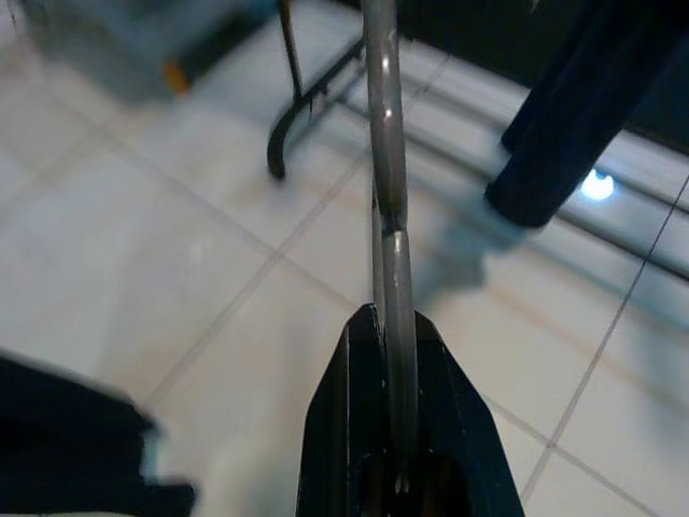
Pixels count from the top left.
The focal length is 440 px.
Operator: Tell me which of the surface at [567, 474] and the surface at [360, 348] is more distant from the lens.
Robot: Probably the surface at [567, 474].
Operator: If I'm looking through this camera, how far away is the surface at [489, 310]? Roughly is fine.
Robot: Estimated at 80 centimetres.
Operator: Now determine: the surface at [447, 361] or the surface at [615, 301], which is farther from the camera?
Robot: It's the surface at [615, 301].
